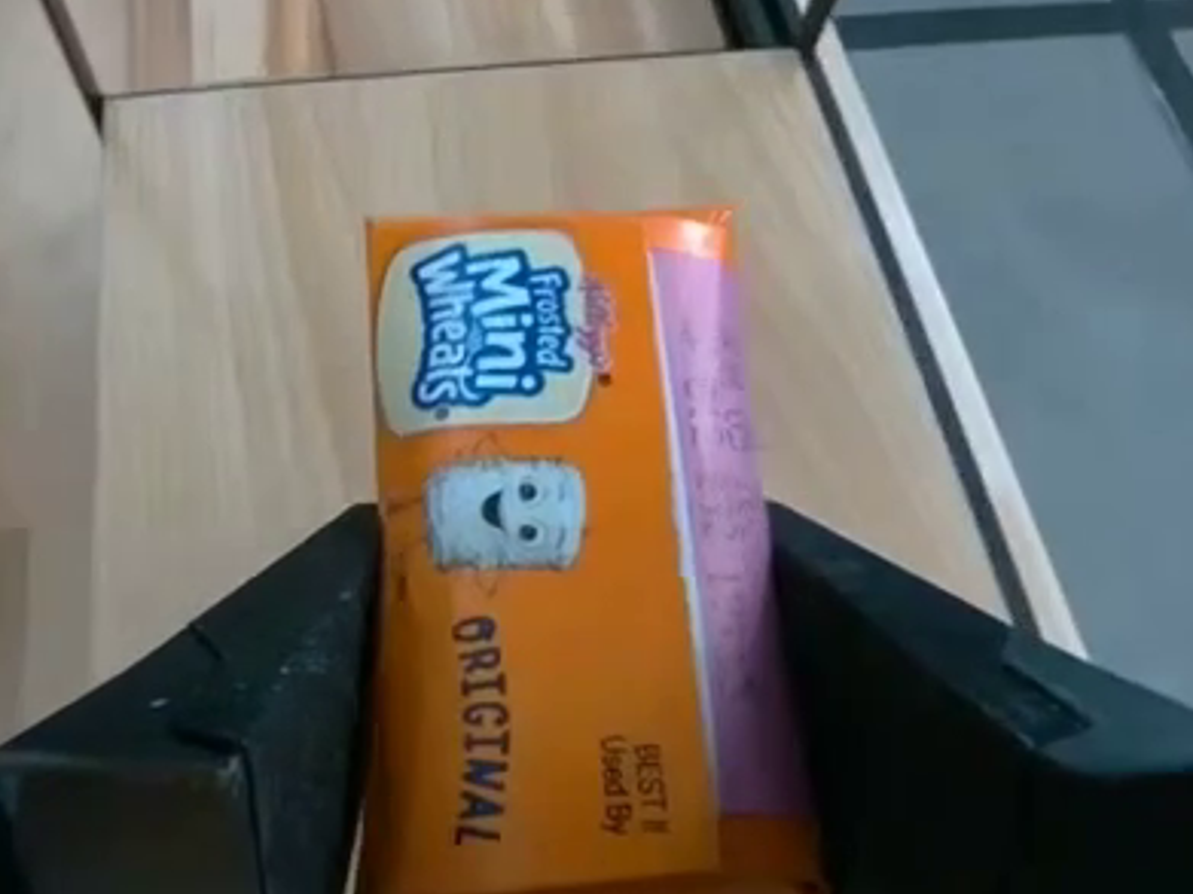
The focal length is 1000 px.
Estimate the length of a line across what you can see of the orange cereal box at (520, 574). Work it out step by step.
Real size: about 3.5 cm
Endpoints: (384, 579), (765, 567)
Apparent size = sqrt((765 - 384)^2 + (579 - 567)^2) = 381 px
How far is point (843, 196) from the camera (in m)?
0.264
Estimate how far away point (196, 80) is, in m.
0.329
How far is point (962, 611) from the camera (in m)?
0.079
